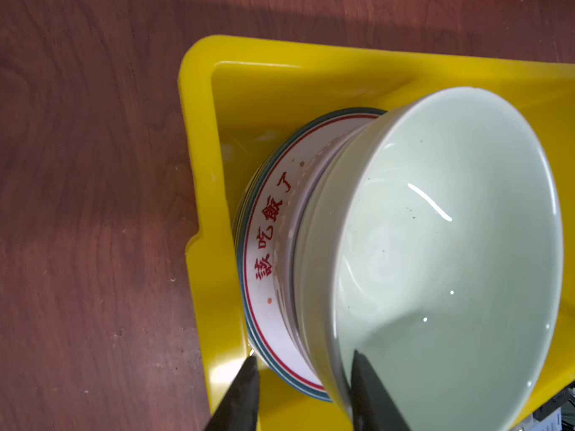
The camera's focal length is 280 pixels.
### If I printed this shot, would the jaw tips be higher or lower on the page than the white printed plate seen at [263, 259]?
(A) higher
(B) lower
(B)

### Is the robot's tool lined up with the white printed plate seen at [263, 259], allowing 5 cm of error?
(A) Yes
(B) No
(A)

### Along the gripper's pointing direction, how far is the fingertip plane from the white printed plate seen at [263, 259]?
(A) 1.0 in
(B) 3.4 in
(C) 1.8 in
(B)

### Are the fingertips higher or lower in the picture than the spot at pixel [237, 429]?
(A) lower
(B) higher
(B)

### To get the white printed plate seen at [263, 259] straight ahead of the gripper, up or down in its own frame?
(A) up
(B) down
(B)

